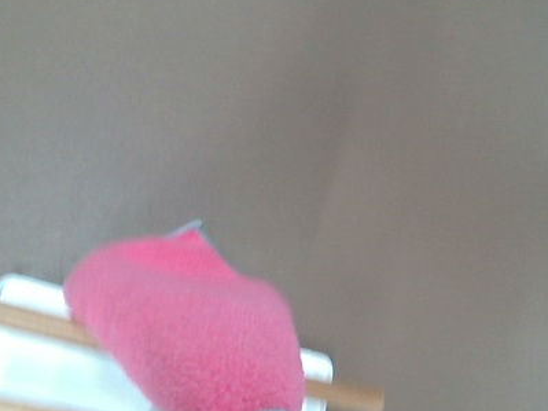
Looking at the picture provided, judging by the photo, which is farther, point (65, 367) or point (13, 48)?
point (13, 48)

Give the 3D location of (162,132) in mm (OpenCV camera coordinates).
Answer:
(-85, -56, 409)

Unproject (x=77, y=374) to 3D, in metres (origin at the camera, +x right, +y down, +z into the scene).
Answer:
(-0.128, 0.110, 0.345)

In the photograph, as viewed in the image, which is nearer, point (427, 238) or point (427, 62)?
point (427, 238)

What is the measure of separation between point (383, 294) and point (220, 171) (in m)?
0.161

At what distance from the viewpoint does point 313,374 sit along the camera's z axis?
382mm

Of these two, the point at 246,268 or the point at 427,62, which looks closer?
the point at 246,268

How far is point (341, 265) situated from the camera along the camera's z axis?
0.416 metres

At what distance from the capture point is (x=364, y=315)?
0.411 m

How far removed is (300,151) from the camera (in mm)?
434

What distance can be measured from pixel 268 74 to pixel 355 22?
10.3 cm

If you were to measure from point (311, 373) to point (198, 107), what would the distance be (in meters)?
0.219

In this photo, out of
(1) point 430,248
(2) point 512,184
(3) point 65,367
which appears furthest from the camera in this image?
(2) point 512,184

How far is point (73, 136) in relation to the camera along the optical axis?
0.391 meters

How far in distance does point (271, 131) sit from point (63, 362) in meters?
0.228

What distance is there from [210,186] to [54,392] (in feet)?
0.581

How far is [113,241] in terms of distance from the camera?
379 mm

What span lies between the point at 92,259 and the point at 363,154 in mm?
299

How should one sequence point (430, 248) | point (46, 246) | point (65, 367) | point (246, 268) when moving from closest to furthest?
point (65, 367)
point (46, 246)
point (246, 268)
point (430, 248)

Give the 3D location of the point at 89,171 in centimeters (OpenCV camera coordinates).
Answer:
(-13.4, -2.5, 38.8)

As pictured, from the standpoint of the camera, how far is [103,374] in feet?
1.145

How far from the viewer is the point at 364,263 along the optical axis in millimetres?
422

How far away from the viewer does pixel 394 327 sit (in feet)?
1.358
